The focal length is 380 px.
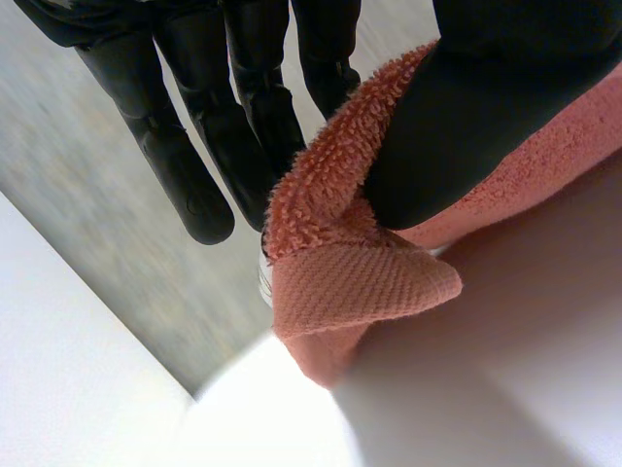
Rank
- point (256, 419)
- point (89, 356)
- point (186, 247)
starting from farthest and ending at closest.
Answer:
point (186, 247)
point (89, 356)
point (256, 419)

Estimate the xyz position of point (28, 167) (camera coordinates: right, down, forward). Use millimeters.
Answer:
(-413, -100, 550)

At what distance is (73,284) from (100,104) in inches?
10.36

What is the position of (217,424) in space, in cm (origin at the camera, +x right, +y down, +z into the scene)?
(-11.0, 21.8, 44.0)

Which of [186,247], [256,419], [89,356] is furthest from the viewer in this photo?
[186,247]

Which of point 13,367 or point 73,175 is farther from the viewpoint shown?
point 73,175

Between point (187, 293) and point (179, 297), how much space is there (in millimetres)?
14

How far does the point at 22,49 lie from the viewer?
1.739 feet

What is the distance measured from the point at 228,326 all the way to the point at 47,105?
0.419m

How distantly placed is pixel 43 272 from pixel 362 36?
56.6 centimetres

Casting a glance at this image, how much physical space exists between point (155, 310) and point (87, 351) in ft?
0.410

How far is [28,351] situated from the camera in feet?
1.360

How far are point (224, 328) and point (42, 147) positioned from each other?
379 millimetres

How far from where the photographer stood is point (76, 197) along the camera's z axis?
0.562m

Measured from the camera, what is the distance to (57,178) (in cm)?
55.6

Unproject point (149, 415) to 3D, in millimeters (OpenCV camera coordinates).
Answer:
(-210, 231, 488)

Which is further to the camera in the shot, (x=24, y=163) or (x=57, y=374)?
(x=24, y=163)

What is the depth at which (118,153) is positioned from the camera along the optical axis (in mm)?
560

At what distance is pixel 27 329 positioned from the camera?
43.3cm

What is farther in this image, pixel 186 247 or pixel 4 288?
pixel 186 247

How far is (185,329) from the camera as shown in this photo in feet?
1.978

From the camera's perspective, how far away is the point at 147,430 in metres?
0.467

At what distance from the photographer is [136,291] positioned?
23.16 inches
